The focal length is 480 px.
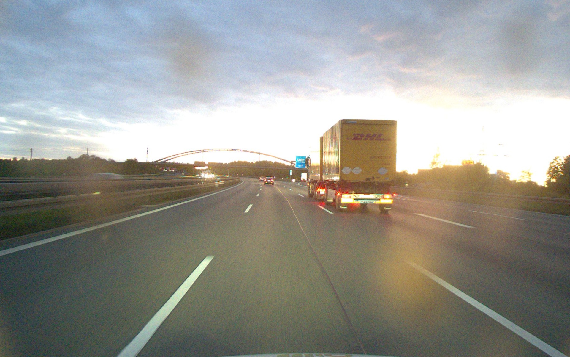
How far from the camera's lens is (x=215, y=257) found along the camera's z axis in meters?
8.98

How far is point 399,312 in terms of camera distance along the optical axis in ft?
17.8

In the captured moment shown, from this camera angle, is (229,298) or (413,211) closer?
(229,298)

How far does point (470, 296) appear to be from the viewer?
6199mm

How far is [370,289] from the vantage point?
6.48m

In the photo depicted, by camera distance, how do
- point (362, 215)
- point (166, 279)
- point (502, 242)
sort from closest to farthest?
point (166, 279) → point (502, 242) → point (362, 215)

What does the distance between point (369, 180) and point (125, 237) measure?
11.2 metres

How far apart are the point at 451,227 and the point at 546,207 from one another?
12.7m

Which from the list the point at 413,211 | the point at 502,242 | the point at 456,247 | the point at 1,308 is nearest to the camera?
the point at 1,308

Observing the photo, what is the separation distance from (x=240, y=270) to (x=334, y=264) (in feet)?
5.42

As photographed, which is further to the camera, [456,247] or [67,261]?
[456,247]

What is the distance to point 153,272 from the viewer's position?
24.8 ft

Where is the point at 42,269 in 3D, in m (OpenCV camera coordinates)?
(-3.95, 1.43, 7.68)

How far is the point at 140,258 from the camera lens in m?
8.65

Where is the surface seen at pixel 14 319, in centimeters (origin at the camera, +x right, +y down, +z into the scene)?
(-286, 142, 498)

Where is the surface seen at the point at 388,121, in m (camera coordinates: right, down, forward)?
(4.14, -2.18, 20.14)

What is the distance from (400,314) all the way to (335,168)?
1776cm

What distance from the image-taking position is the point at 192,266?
809 cm

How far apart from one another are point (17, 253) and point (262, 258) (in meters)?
4.60

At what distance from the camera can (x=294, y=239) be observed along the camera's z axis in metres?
11.7

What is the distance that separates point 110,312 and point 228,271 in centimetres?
260

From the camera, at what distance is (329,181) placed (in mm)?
26526

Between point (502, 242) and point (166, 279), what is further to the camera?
point (502, 242)
